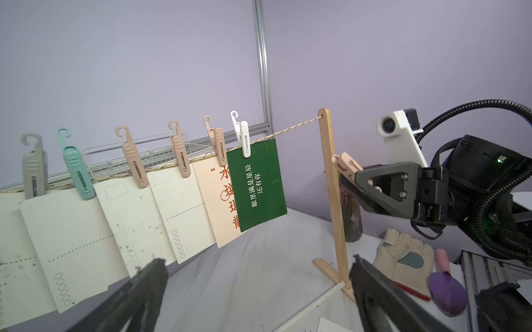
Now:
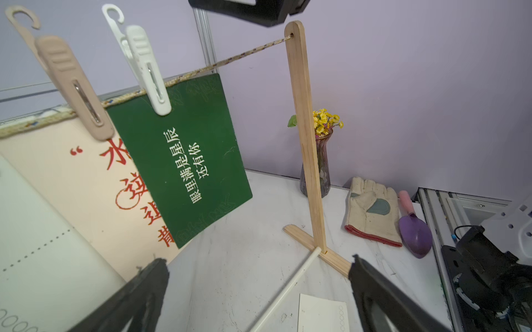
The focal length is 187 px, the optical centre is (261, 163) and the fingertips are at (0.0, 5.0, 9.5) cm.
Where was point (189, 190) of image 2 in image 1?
[251, 199]
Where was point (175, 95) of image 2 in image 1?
[253, 148]
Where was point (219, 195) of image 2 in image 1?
[266, 206]
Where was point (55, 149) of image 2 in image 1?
[207, 167]
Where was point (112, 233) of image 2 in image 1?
[216, 210]
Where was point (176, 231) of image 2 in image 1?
[241, 221]
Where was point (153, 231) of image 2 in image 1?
[231, 216]
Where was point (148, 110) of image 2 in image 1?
[241, 155]
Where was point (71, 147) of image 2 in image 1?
[211, 167]
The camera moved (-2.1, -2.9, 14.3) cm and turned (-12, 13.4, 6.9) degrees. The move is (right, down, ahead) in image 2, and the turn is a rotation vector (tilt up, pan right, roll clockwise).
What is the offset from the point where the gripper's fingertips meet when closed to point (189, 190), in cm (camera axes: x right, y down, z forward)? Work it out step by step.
In image 1: (251, 199)
Lens distortion: small, but non-square pixels can throw off triangulation
Estimated depth ≈ 19.0 cm
Right of the camera ≈ -7.4 cm
Down from the camera ≈ 2.6 cm
Offset = (right, down, depth) − fingertips = (-7.4, 2.6, 19.0) − (0.0, 5.0, 9.5) = (-7.4, -2.4, 9.5) cm
Would closing now pinch that exact spot? no
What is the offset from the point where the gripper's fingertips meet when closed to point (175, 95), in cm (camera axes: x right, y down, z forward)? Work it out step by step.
In image 1: (253, 148)
Lens distortion: small
With the camera's turn undone = (253, 148) rotated by (12, -13.4, -6.9) degrees = (202, 110)
Disparity in x = 202 − 175 = 27 px
Pixels from centre = 202 − 261 = -59 px
Depth = (focal length × move right − pixels from centre × move ahead) ÷ disparity = (187 × (-2.1) − (-59) × 14.3) ÷ 27 = (-392.7 − (-843.7)) ÷ 27 = 451 ÷ 27 = 16.7 cm
Right of the camera ≈ -7.7 cm
Down from the camera ≈ -5.7 cm
Offset = (right, down, depth) − fingertips = (-7.7, -5.7, 16.7) − (0.0, 5.0, 9.5) = (-7.7, -10.7, 7.2) cm
Would closing now pinch that exact spot? no
